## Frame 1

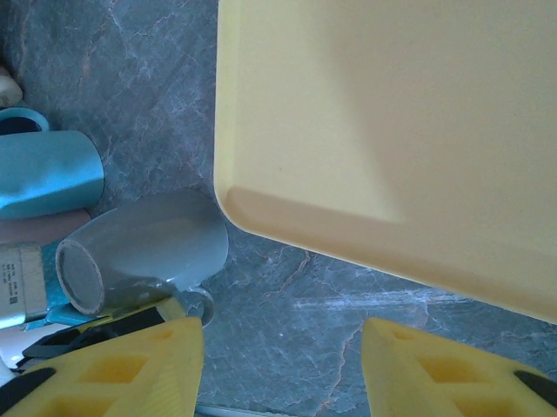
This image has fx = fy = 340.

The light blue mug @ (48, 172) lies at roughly 30.6 centimeters from the camera.
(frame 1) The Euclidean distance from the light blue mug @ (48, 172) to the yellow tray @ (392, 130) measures 29.7 centimeters.
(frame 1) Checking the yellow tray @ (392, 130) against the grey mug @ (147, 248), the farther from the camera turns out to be the grey mug.
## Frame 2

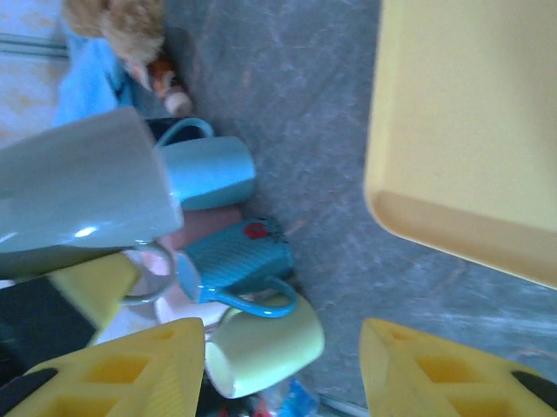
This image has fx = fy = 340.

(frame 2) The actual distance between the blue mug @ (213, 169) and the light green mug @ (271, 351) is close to 19.2 centimeters.
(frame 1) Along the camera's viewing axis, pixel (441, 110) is 18.1 centimeters out.
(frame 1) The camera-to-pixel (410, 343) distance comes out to 7.4 centimeters.
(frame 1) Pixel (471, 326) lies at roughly 20.0 centimeters from the camera.
